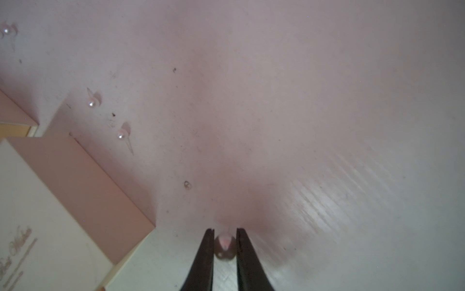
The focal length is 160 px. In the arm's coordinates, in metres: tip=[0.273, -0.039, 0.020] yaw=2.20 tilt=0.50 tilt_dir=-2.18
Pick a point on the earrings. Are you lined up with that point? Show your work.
Earrings: at (120, 136)
Spot straight below the gripper: (226, 238)
Offset right in the image ≈ -0.077 m
Offset up in the image ≈ 0.056 m
Image right, in the arm's axes = (cos(yaw), sin(yaw)) = (cos(2.20), sin(2.20)) = (-0.589, 0.808)
Image up, in the arm's axes = (-sin(yaw), cos(yaw)) = (-0.808, -0.589)
Move = offset right × image right + offset up × image up = -0.077 × (-0.589, 0.808) + 0.056 × (-0.808, -0.589) = (0.000, -0.095) m
New position = tip + move = (0.273, -0.039) + (0.000, -0.095) = (0.273, -0.134) m
Length of the move = √(0.000² + (-0.095)²) = 0.095 m
Lined up (within 0.02 m)? 0.095 ≥ 0.02, so no
